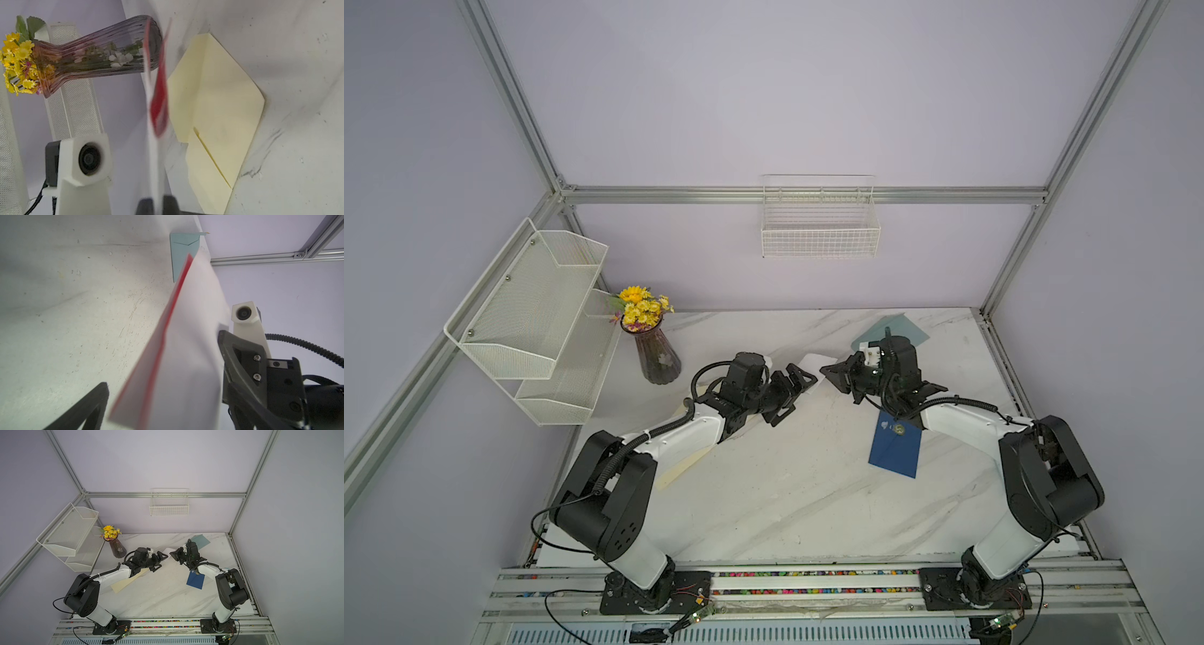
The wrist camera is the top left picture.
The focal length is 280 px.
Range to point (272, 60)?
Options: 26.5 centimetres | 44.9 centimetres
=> 26.5 centimetres
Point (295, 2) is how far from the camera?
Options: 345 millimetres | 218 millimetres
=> 218 millimetres
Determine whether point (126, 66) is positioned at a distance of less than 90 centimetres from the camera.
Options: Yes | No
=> Yes
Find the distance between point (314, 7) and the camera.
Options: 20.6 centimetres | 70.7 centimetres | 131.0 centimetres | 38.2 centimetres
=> 20.6 centimetres
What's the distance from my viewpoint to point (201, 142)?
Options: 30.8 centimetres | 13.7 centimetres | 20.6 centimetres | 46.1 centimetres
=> 46.1 centimetres
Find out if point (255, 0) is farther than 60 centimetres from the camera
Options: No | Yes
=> No
